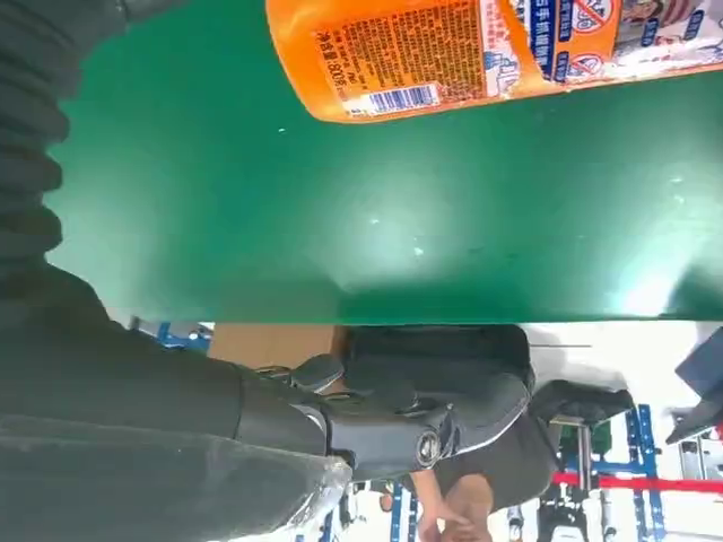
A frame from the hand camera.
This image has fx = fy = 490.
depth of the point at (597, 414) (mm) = 898
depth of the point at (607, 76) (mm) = 185
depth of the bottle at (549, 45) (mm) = 176
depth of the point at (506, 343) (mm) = 646
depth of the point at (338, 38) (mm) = 181
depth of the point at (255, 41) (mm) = 252
